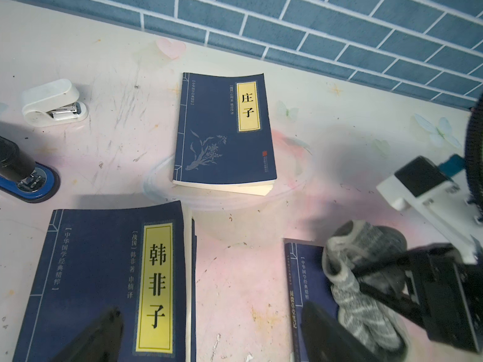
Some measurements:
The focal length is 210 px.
(1) To get farther from the white stapler at column 50, row 105, which way should the gripper slide sideways in the camera's view, right or left?
Solution: right
(2) If the blue book at column 309, row 287 were nudged slightly to the left in the image, would the gap between it and the white stapler at column 50, row 105 in the photo shrink?
Solution: yes
